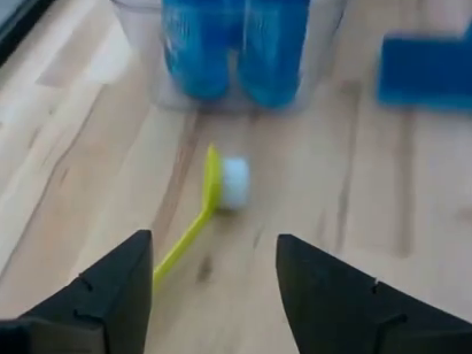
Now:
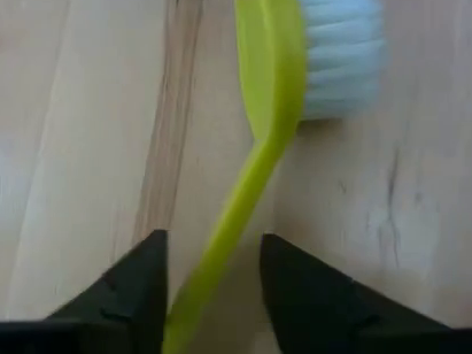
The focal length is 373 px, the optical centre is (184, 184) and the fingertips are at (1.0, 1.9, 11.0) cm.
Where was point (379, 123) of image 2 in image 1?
[253, 219]
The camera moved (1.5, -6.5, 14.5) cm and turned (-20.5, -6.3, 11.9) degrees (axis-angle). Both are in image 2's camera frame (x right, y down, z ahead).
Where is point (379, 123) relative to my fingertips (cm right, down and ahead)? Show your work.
Same point in image 1: (253, 219)
Lens distortion: small
Without the rotation = (253, 219) rotated by (20.5, 6.3, -11.9) degrees = (292, 62)
Disparity in x = 292 − 379 = -87 px
Pixels from centre = 292 − 184 = 108 px
Depth = (focal length × move right − pixels from centre × move ahead) / disparity = (373 × 1.5 − 108 × 14.5) / (-87) = (559.5 − 1566) / (-87) = -1006.5 / (-87) = 11.6 cm
Right of the camera = (x − centre x) × depth / focal length = (379 − 184) × 11.6 / 373 = 6.1 cm
Down from the camera = (y − centre y) × depth / focal length = (123 − 184) × 11.6 / 373 = -1.9 cm
Offset = (right, down, depth) − fingertips = (6.1, -1.9, 11.6) − (1.0, 1.9, 11.0) = (5.1, -3.8, 0.6) cm
Between the fingers? no
